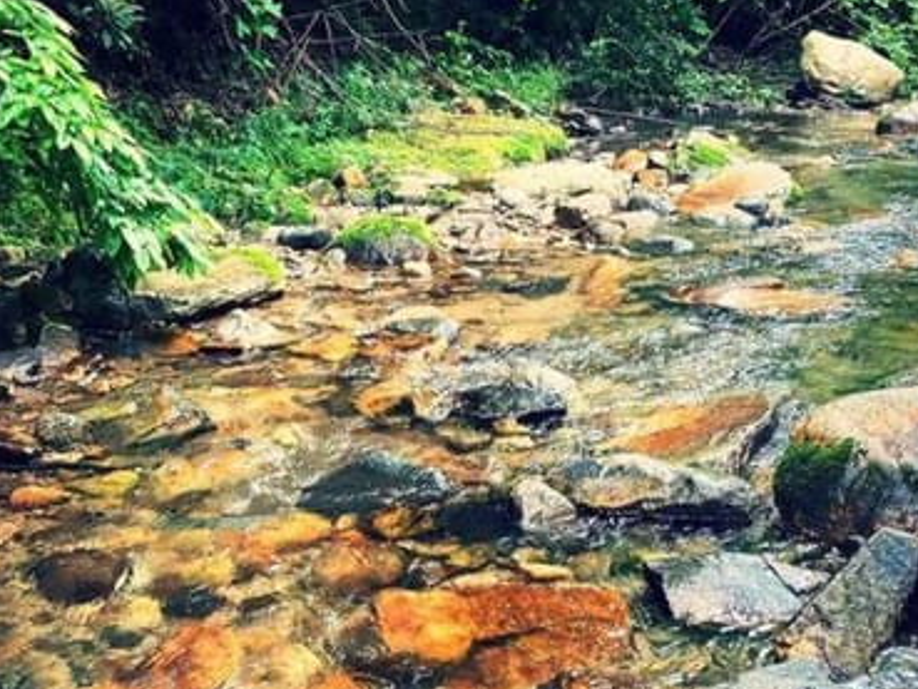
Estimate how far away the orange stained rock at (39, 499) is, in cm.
407.4
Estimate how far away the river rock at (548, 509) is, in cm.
379.9
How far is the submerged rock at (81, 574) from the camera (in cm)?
352.4
